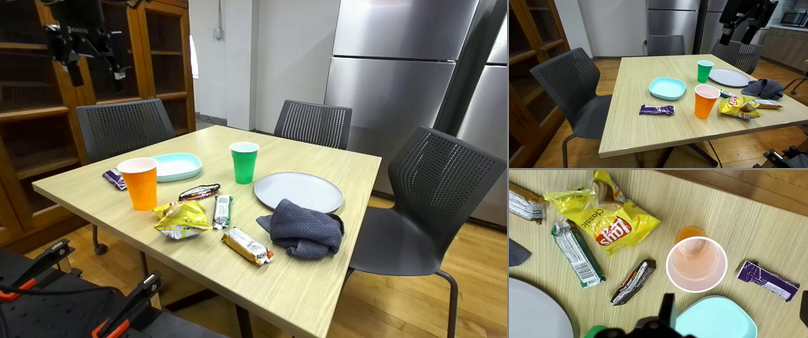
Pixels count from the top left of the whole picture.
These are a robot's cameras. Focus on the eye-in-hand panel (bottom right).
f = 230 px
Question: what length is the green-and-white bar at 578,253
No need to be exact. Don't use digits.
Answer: five inches

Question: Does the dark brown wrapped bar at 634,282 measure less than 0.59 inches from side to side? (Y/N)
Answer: N

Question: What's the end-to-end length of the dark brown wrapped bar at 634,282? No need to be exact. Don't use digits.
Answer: five inches

